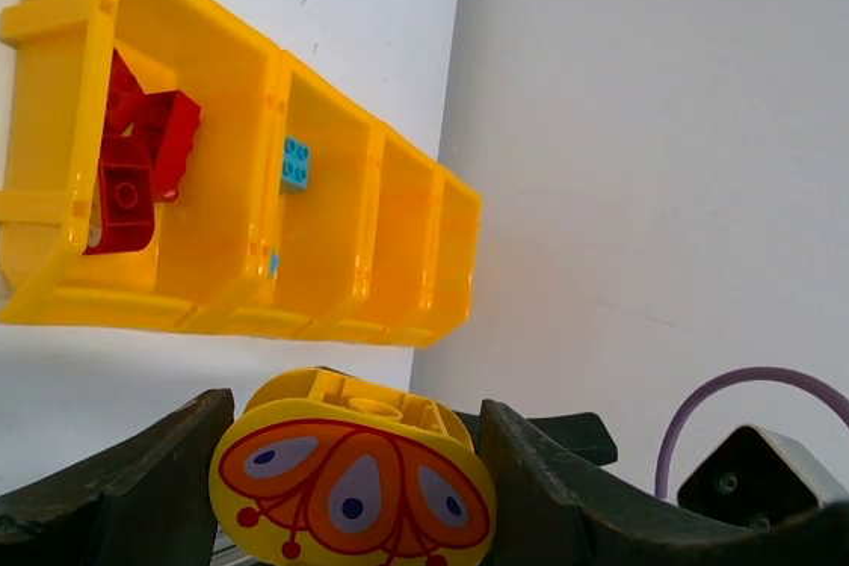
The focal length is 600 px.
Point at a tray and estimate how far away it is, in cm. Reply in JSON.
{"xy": [108, 302], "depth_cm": 31.1}
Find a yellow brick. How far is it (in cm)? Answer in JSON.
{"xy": [348, 483], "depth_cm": 12.4}
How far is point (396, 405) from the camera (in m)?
0.14
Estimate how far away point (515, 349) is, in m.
0.73
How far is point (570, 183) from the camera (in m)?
0.70
